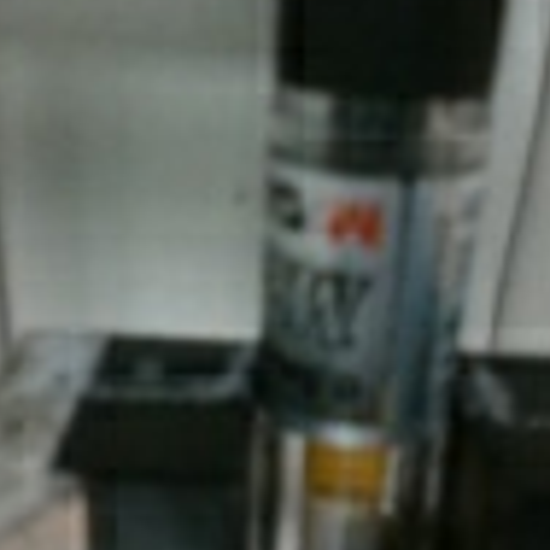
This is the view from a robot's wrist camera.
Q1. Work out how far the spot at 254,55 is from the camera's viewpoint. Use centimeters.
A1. 10.7 cm.

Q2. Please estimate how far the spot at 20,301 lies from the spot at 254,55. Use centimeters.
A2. It comes to 4.9 cm.

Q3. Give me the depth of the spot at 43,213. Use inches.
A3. Estimated at 4.7 in.

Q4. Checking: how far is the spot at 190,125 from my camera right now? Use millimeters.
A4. Roughly 112 mm.

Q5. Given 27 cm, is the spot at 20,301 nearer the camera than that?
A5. yes

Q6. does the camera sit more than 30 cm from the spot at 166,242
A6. no

